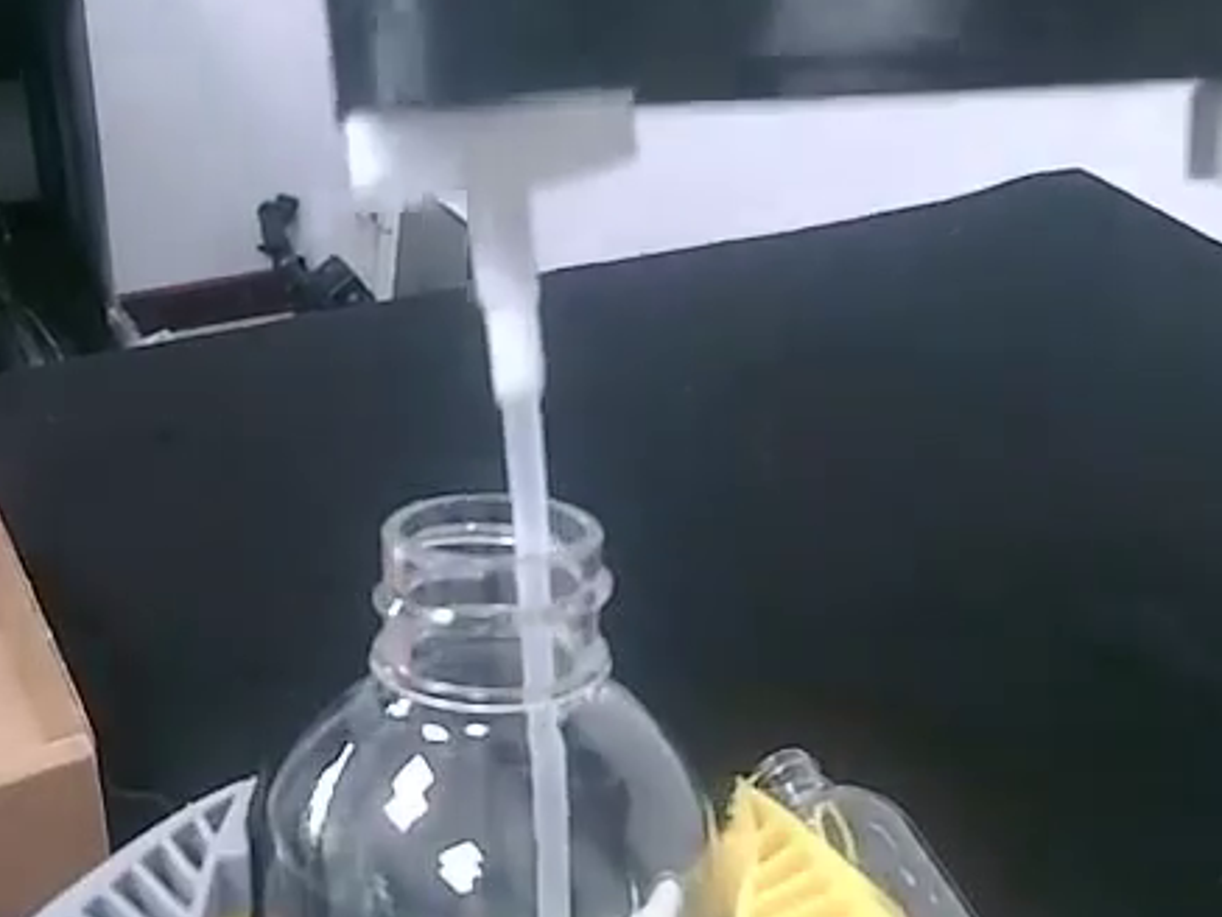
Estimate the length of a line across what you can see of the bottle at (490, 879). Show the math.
Real span ≈ 3.8 cm
Opposite edges: (264, 879), (686, 879)
Apparent span = 686 - 264 = 422 px
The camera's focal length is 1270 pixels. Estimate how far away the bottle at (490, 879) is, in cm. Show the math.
Depth = focal length · real span / apparent span = 1270 · 3.8 / 422 = 11.4 cm
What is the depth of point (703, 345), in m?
0.59
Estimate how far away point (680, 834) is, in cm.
11.5
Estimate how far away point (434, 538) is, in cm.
11.1
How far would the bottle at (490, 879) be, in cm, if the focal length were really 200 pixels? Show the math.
Depth = focal length · real span / apparent span = 200 · 3.8 / 422 = 1.8 cm
